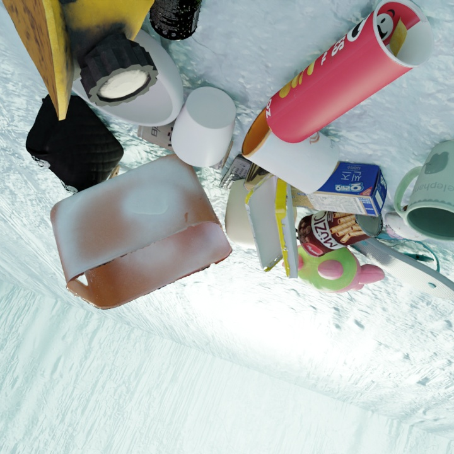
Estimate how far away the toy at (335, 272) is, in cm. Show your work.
Endpoints: (297, 269), (384, 272)
Actual size ≈ 15.9 cm
Size in the image = √((384 − 297)² + (272 − 269)²) = 87 px
Focal length ≈ 580 px
Distance = focal length × actual size / size in the image = 580 × 15.9 / 87 = 106.0 cm
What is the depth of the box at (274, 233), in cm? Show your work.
Endpoints: (267, 176), (291, 278)
Actual size ≈ 15.9 cm
Size in the image = √((291 − 267)² + (278 − 176)²) = 105 px
Distance = focal length × actual size / size in the image = 580 × 15.9 / 105 = 87.8 cm
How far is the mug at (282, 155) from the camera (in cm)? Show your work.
Endpoints: (250, 126), (332, 173)
Actual size ≈ 12.5 cm
Size in the image = √((332 − 250)² + (173 − 126)²) = 95 px
Distance = focal length × actual size / size in the image = 580 × 12.5 / 95 = 76.3 cm
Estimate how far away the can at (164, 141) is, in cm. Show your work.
Endpoints: (137, 129), (228, 155)
Actual size ≈ 14.3 cm
Size in the image = √((228 − 137)² + (155 − 129)²) = 95 px
Distance = focal length × actual size / size in the image = 580 × 14.3 / 95 = 87.3 cm
